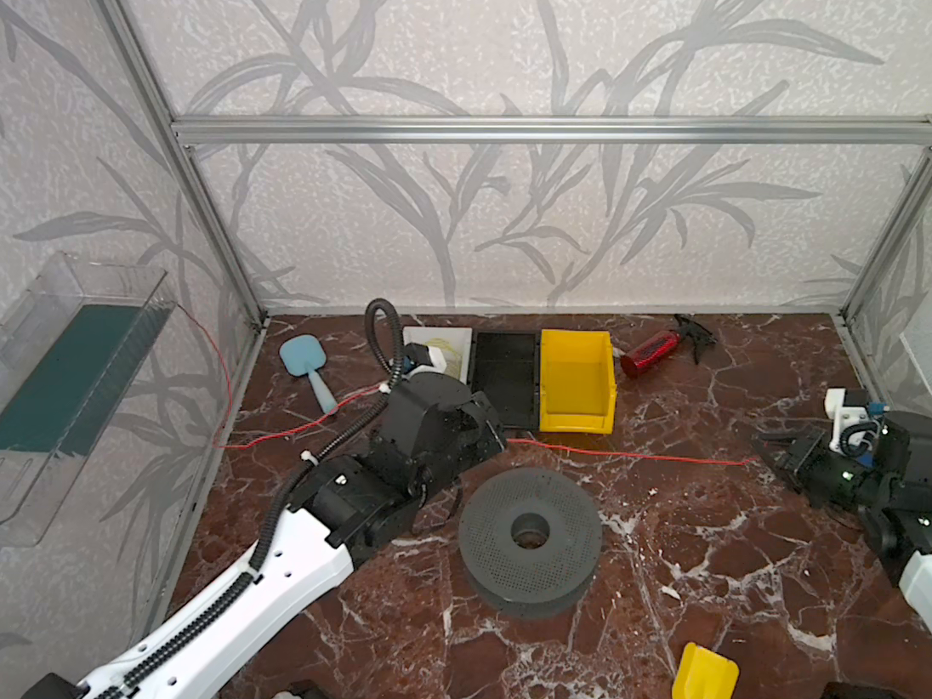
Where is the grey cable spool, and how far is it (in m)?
(533, 583), 0.825 m
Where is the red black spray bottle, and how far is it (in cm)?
(645, 351), 112.7 cm
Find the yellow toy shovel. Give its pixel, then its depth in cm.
(703, 687), 79.6 cm
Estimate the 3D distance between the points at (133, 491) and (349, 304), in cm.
51.9
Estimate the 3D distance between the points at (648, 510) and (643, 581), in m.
0.112
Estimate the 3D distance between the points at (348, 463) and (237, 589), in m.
0.127
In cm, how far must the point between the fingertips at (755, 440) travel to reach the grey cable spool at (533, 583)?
34.7
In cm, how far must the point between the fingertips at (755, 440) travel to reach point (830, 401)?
10.3
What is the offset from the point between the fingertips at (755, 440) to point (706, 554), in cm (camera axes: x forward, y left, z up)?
10.1, 3.6, -18.1
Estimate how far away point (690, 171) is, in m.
1.057
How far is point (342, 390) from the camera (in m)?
1.115
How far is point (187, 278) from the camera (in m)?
1.049
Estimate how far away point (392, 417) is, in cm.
53.8
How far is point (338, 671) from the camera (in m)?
0.822
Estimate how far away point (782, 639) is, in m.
0.847
